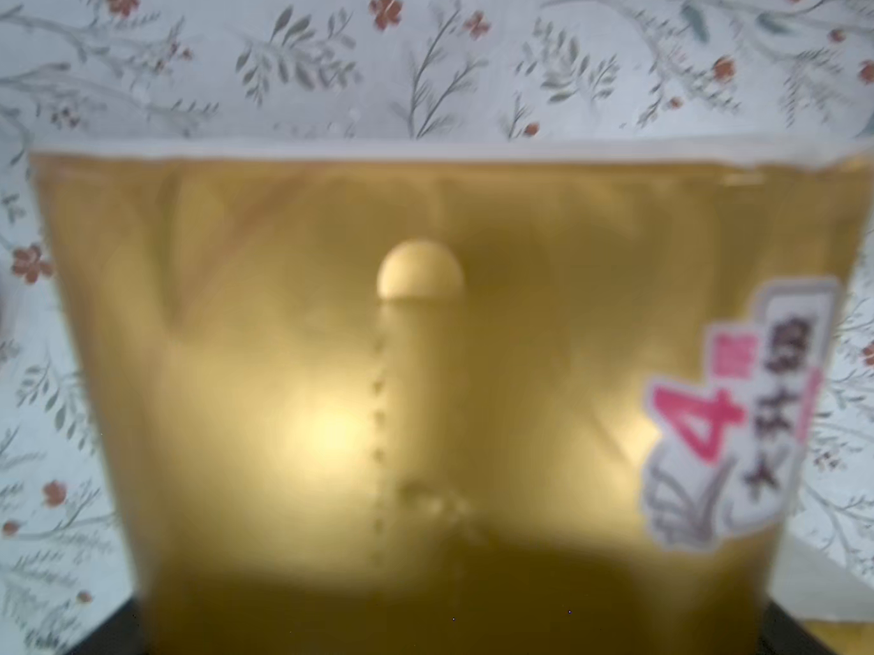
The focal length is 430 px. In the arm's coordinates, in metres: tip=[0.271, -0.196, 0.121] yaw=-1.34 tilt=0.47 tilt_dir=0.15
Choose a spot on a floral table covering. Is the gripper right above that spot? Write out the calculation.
Floral table covering: pixel (278, 18)
Spot straight below the gripper: (450, 386)
Error right in the image ~ -0.082 m
Error up in the image ~ 0.169 m
Image right, in the arm's axes = (cos(yaw), sin(yaw)) = (cos(-1.34), sin(-1.34)) = (0.229, -0.973)
Image up, in the arm's axes = (-sin(yaw), cos(yaw)) = (0.973, 0.229)
Move = error right * image right + error up * image up = -0.082 * (0.229, -0.973) + 0.169 * (0.973, 0.229) = (0.146, 0.118) m
New position = tip + move = (0.271, -0.196) + (0.146, 0.118) = (0.417, -0.078) m
Distance to move = sqrt(0.146**2 + 0.118**2) = 0.188 m
Lined up (within 0.02 m)? 0.188 >= 0.02, so no
